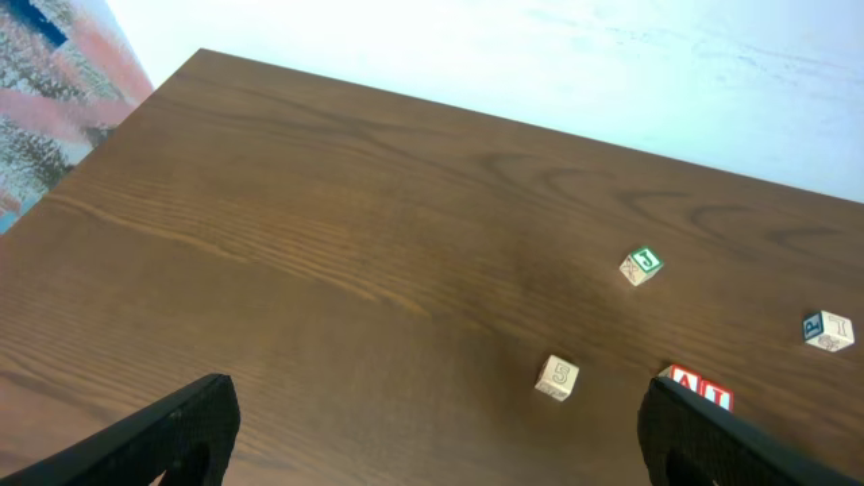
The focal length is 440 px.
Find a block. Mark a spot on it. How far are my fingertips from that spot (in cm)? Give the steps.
Where the fingertips would meet: at (430, 398), depth ≈ 9.5 cm
Block: at (556, 380), depth ≈ 42.4 cm
Ahead = object depth − fingertip depth = 42.4 − 9.5 = 32.9 cm
Right of the fingertips ≈ 11.9 cm
Down from the fingertips ≈ 9.9 cm
Total distance = √(ahead² + right² + down²) = √(32.9² + 11.9² + 9.9²) = 36.4 cm
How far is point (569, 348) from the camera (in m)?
0.473
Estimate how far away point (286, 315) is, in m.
0.478
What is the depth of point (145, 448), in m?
0.067
